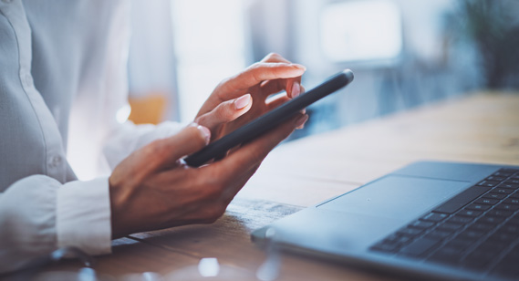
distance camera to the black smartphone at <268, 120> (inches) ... 21
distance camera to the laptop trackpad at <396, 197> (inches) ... 23
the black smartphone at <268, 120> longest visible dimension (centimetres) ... 14
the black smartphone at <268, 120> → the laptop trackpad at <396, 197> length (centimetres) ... 13
